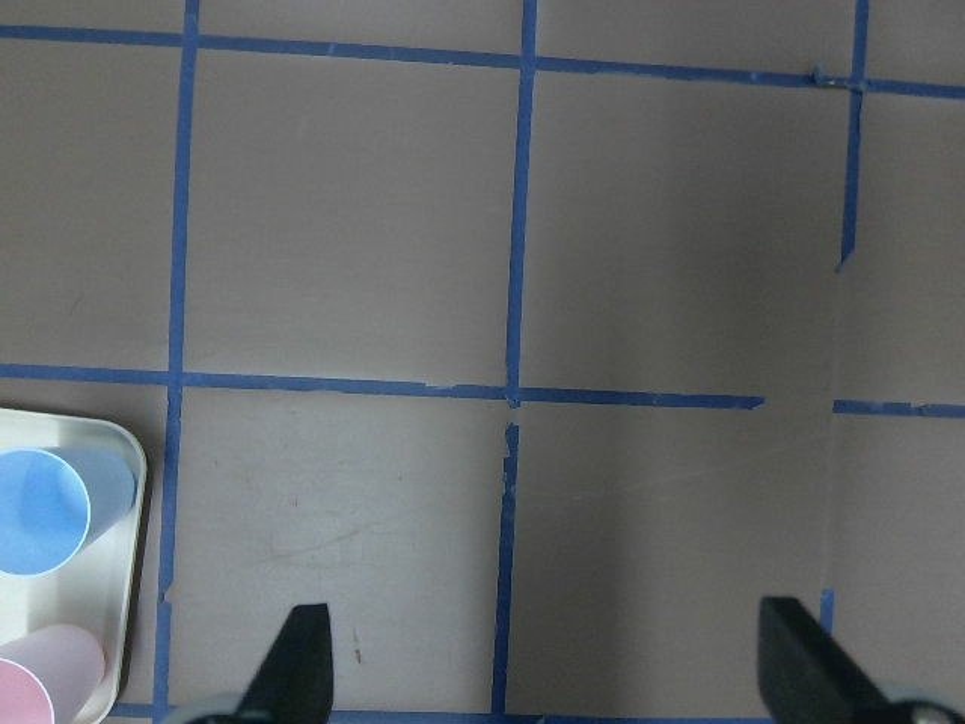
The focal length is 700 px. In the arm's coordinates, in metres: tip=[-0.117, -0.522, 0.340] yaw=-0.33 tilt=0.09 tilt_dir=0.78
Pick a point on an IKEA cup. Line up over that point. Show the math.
IKEA cup: pixel (62, 493)
Going straight down, the gripper lands at: (485, 432)
Offset right in the image ~ -0.293 m
Offset up in the image ~ -0.038 m
Image right, in the arm's axes = (cos(yaw), sin(yaw)) = (cos(-0.33), sin(-0.33)) = (0.946, -0.324)
Image up, in the arm's axes = (-sin(yaw), cos(yaw)) = (0.324, 0.946)
Move = offset right * image right + offset up * image up = -0.293 * (0.946, -0.324) + (-0.038) * (0.324, 0.946) = (-0.289, 0.059) m
New position = tip + move = (-0.117, -0.522) + (-0.289, 0.059) = (-0.406, -0.463) m
Distance to move = sqrt((-0.289)**2 + 0.059**2) = 0.295 m
Lined up before the move (within 0.02 m)? 0.295 >= 0.02, so no
